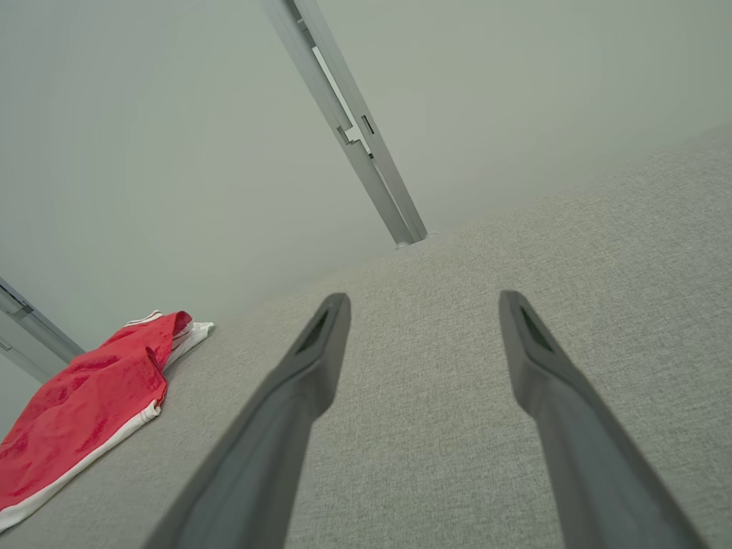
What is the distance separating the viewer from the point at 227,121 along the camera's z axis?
74.0cm

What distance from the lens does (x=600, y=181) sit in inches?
14.87

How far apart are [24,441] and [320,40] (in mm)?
700

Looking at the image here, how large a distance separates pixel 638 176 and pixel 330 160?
21.24 inches

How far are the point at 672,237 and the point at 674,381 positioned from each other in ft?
0.438

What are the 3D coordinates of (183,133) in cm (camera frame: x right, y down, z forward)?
(-35.2, -27.3, 76.7)

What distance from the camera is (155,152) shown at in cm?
79.8

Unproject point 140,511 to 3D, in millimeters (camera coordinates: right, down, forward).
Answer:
(-181, 191, 318)

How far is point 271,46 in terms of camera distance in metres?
0.658

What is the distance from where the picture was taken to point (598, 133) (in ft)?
2.053

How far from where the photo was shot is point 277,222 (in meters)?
0.839

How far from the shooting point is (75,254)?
972 mm

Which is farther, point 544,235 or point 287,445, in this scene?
point 544,235

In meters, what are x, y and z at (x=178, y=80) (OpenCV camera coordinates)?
(-0.339, -0.354, 0.715)

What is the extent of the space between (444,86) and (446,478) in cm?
62.0

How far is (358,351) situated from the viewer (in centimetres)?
33.1

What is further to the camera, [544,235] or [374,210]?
[374,210]

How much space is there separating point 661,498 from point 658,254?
0.863ft

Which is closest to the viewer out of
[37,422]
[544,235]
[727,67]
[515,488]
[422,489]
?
[515,488]

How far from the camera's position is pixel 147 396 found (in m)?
0.471

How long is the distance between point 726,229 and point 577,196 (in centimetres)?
15.3

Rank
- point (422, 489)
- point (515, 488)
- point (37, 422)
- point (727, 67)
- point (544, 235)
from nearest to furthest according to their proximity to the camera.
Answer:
point (515, 488) → point (422, 489) → point (544, 235) → point (37, 422) → point (727, 67)

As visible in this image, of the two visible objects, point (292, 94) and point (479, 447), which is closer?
point (479, 447)
